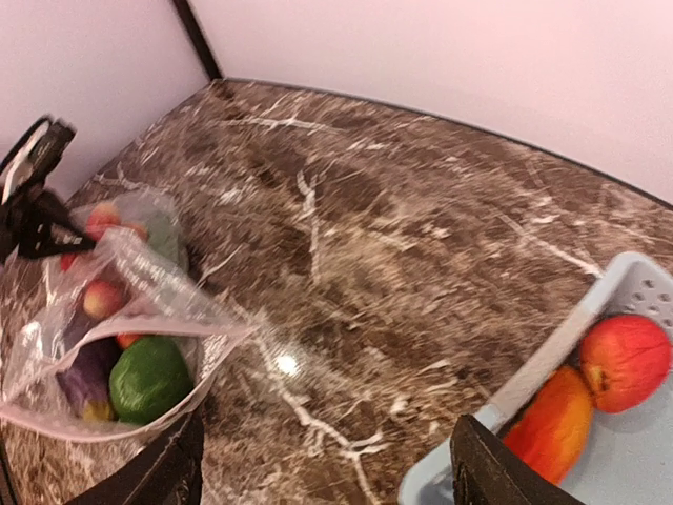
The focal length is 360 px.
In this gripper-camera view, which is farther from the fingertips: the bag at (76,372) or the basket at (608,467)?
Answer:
The bag
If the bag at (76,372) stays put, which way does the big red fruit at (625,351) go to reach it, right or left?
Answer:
Left
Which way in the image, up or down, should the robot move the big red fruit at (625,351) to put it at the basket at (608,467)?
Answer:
Down
